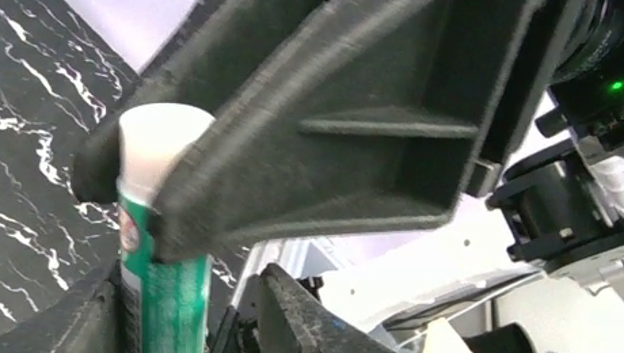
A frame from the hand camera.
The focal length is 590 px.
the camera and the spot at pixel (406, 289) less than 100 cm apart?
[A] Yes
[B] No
[A]
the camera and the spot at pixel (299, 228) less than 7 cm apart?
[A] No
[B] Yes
[A]
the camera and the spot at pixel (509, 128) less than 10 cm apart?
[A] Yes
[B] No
[B]
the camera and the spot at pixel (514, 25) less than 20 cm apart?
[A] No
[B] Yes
[B]
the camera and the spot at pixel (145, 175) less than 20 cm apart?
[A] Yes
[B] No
[A]
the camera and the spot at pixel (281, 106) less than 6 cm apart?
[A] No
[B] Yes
[A]
